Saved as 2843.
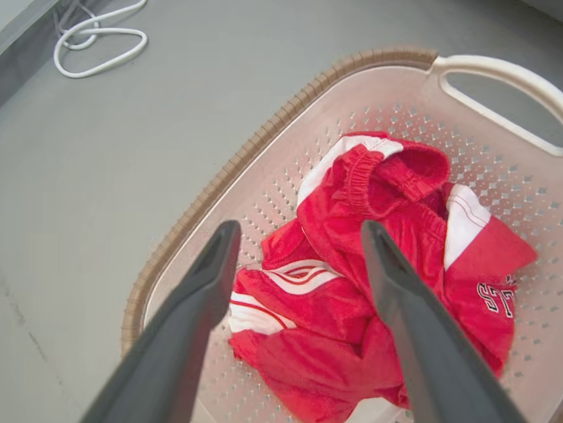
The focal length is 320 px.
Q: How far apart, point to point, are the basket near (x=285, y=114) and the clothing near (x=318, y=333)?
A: 17.9cm
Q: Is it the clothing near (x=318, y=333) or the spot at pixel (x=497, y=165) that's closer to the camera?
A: the spot at pixel (x=497, y=165)
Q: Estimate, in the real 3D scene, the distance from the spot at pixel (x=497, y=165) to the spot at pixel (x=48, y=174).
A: 53.0cm
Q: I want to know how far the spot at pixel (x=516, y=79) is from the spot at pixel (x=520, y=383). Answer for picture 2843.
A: 18.3cm
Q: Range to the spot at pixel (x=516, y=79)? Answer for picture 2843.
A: 16.6cm
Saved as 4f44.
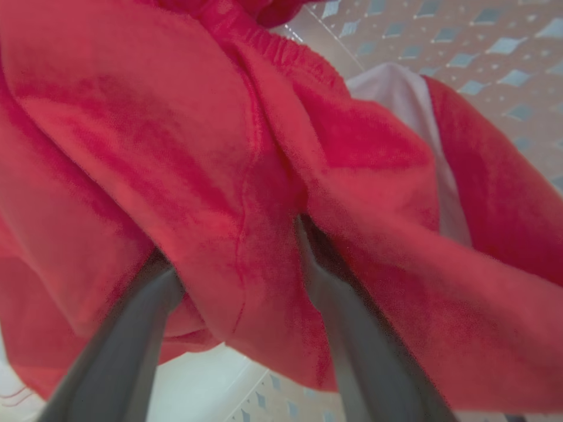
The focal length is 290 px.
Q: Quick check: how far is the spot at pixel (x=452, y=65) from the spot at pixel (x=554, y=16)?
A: 3.4cm
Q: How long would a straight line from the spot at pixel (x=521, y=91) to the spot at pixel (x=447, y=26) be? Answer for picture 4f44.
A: 3.4cm
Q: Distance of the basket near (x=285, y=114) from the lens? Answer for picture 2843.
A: 21.5cm
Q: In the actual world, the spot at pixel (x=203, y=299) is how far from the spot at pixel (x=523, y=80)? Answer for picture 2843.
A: 20.5cm
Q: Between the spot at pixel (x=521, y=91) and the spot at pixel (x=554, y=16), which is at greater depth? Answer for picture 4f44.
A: the spot at pixel (x=521, y=91)
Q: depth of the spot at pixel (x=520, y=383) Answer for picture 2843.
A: 17.4cm
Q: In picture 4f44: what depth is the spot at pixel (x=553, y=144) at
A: 9.8cm
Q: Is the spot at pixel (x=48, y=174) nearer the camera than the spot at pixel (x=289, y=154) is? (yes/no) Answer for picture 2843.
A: no
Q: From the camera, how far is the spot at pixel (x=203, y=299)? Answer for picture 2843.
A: 7.8cm
